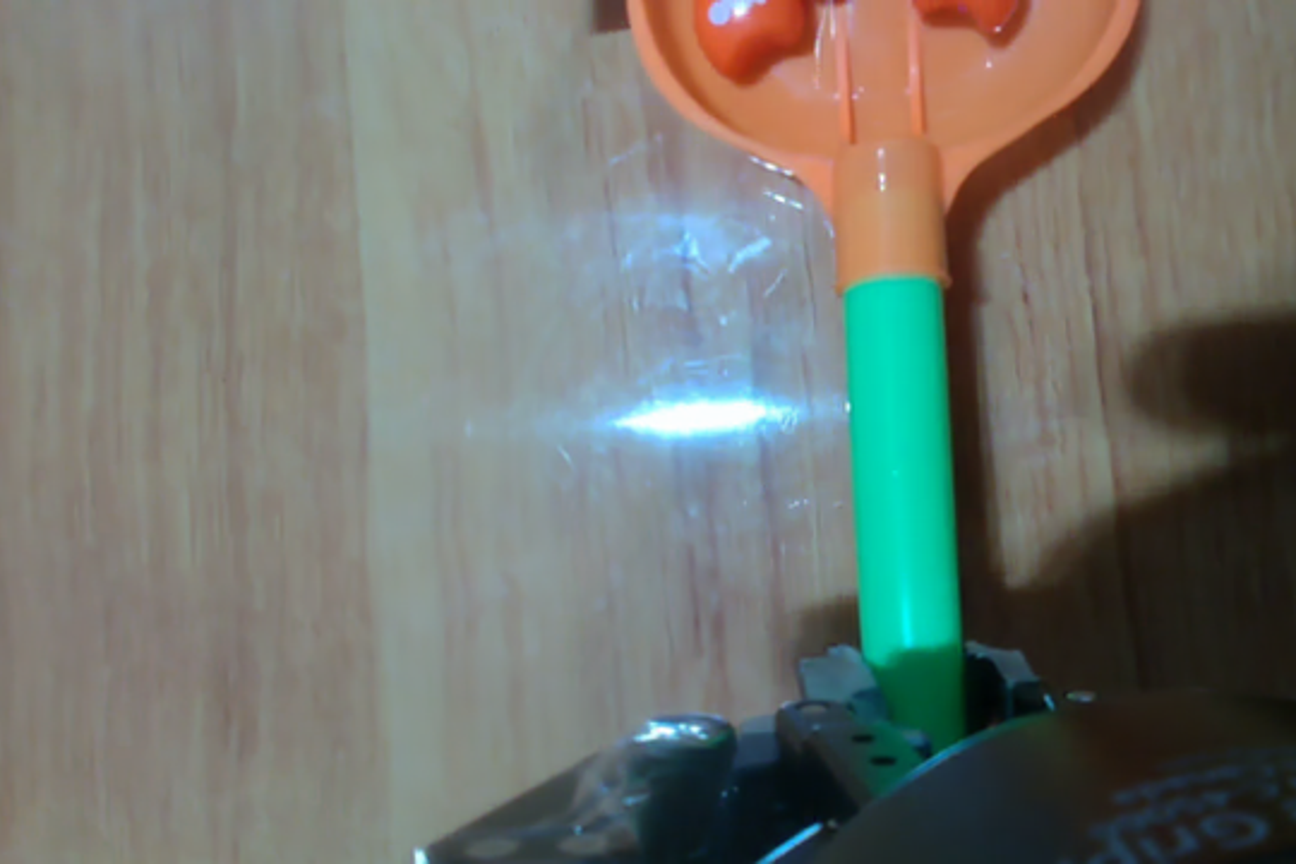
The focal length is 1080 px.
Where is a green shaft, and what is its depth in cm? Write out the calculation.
Position in the image: (896, 344)
Endpoints: (856, 516), (954, 510)
Apparent span = √((954 - 856)² + (516 - 510)²) = 98 px
Real span ≈ 1.6 cm
Distance = focal length · real span / apparent span = 1080 · 1.6 / 98 = 17.6 cm
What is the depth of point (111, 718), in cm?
29.3
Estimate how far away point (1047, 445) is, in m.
0.252
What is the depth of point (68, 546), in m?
0.293
